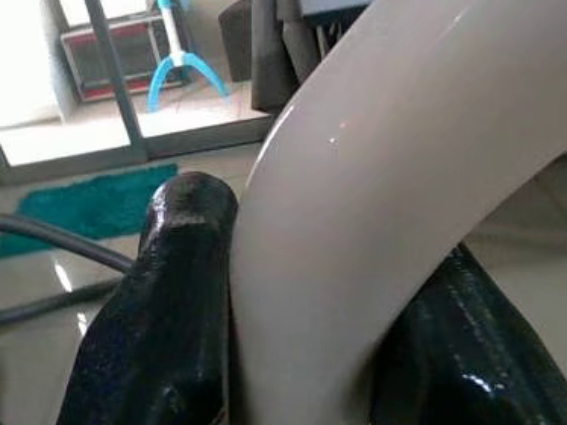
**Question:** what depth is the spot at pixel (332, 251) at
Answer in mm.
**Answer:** 62 mm

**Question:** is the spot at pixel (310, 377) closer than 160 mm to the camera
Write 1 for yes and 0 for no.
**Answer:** 1

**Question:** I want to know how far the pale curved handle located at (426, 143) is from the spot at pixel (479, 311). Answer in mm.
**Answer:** 17 mm

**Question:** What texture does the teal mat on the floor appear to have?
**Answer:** Shaggy and fluffy

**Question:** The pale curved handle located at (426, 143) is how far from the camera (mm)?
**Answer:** 58 mm

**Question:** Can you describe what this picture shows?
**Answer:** A large, glossy pale curved object fills the foreground between two shiny black gripper fingers, with a tiled floor, a teal mat and a sliding glass door behind them.

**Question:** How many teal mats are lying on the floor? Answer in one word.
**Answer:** One

